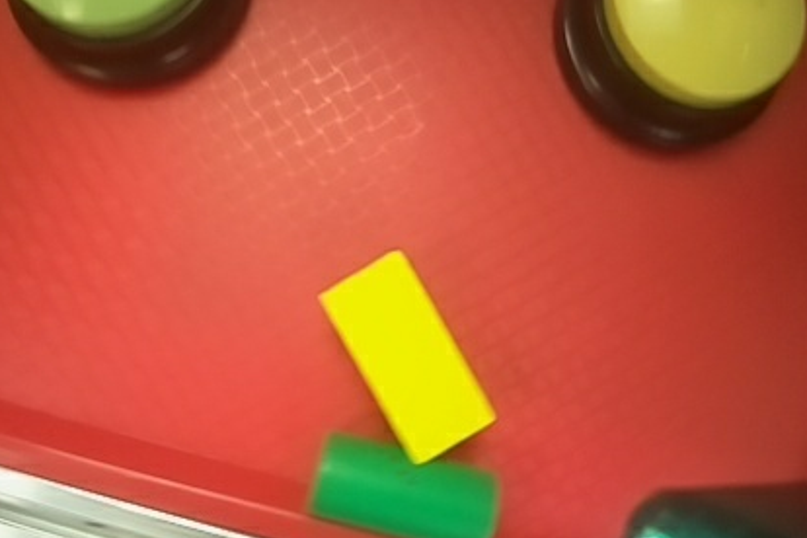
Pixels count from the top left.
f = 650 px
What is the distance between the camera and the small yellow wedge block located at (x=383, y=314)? approximately 8.1 in
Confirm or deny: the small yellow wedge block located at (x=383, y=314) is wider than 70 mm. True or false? false
